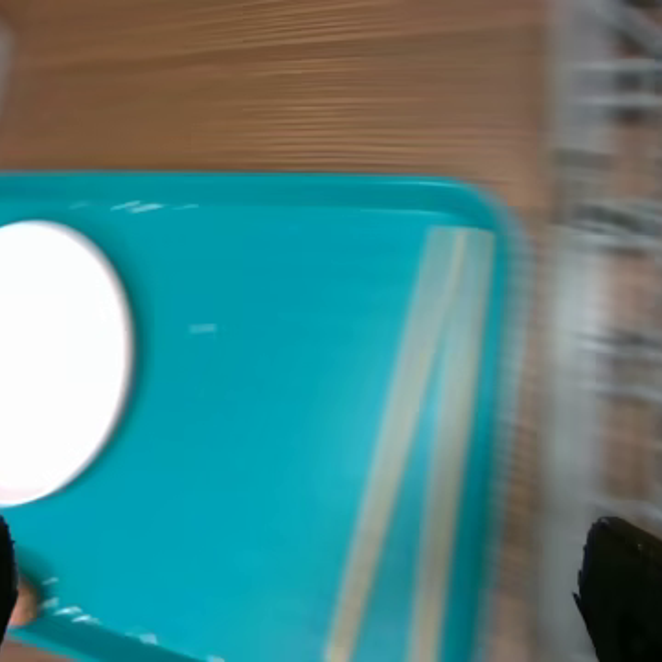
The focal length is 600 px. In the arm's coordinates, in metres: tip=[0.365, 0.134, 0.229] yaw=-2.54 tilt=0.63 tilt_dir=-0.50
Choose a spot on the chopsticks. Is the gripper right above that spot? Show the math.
Chopsticks: at (410, 433)
Spot straight below the gripper: (437, 447)
Error right in the image ~ -0.014 m
Error up in the image ~ 0.007 m
Image right, in the arm's axes = (cos(yaw), sin(yaw)) = (cos(-2.54), sin(-2.54)) = (-0.824, -0.566)
Image up, in the arm's axes = (-sin(yaw), cos(yaw)) = (0.566, -0.824)
Move = error right * image right + error up * image up = -0.014 * (-0.824, -0.566) + 0.007 * (0.566, -0.824) = (0.015, 0.002) m
Goal = tip + move = (0.365, 0.134) + (0.015, 0.002) = (0.380, 0.136) m
Length of the move = sqrt(0.015**2 + 0.002**2) = 0.015 m
Lined up (within 0.02 m)? 0.015 < 0.02, so yes
